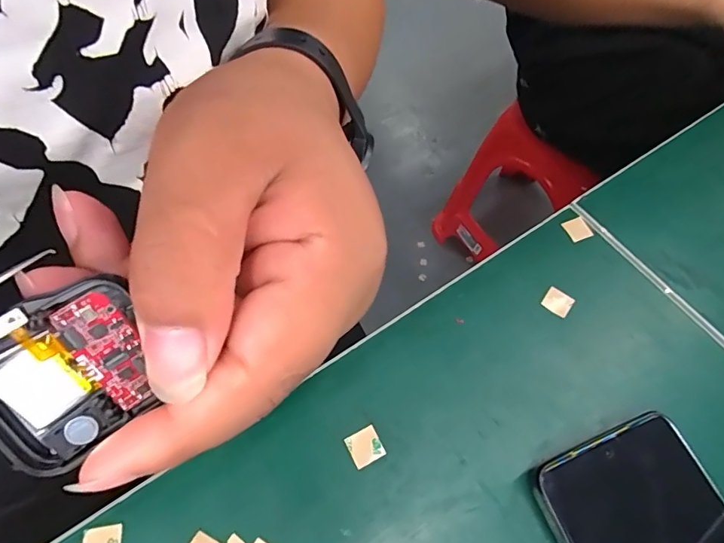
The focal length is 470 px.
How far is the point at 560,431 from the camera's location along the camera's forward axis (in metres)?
0.234

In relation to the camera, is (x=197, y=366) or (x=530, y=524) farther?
(x=530, y=524)

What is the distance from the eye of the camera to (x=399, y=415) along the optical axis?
234 millimetres

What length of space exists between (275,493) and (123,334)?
13.3 centimetres

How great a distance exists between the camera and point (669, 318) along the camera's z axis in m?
0.266

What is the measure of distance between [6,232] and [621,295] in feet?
0.993

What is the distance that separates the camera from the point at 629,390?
0.244 m

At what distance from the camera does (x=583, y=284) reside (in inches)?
10.86

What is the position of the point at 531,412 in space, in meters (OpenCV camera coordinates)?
(0.087, 0.072, 0.238)

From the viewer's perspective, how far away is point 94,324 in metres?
0.113

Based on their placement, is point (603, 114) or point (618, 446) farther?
point (603, 114)

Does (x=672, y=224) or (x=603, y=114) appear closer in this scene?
(x=672, y=224)

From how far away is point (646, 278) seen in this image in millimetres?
280

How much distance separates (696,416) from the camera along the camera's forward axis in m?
0.241

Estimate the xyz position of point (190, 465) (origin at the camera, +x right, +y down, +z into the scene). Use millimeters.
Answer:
(-79, 89, 221)

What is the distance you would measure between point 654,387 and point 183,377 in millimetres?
244

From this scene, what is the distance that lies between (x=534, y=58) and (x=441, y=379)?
1.888 ft

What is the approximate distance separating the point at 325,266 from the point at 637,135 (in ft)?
1.711

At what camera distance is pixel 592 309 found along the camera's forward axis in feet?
0.878

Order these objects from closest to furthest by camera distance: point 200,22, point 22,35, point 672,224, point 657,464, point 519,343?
point 22,35 → point 200,22 → point 657,464 → point 519,343 → point 672,224

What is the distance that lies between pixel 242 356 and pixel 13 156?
4.44 inches

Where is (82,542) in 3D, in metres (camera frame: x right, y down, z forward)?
(-0.118, 0.114, 0.204)

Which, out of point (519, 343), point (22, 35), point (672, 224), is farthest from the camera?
point (672, 224)
